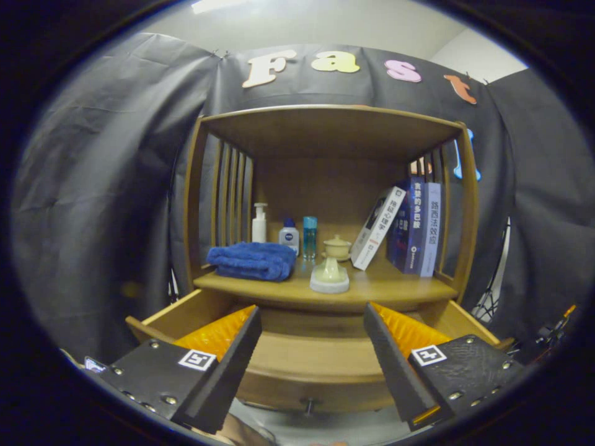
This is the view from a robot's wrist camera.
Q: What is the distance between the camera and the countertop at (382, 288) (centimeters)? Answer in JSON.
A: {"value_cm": 35.4}
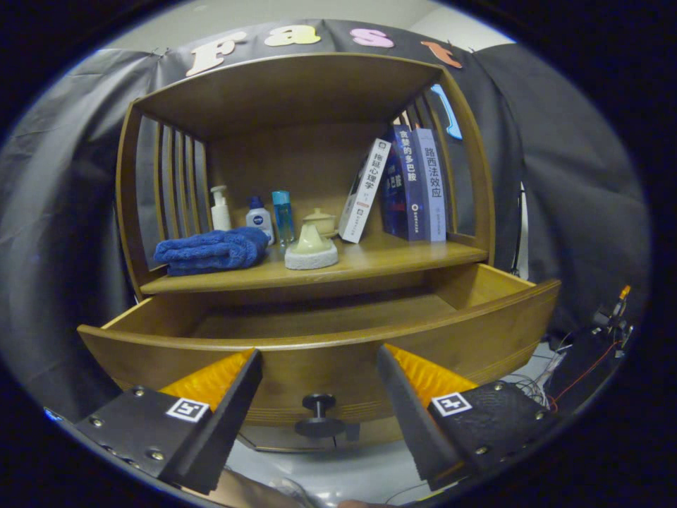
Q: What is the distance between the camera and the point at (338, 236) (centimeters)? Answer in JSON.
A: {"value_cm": 57.7}
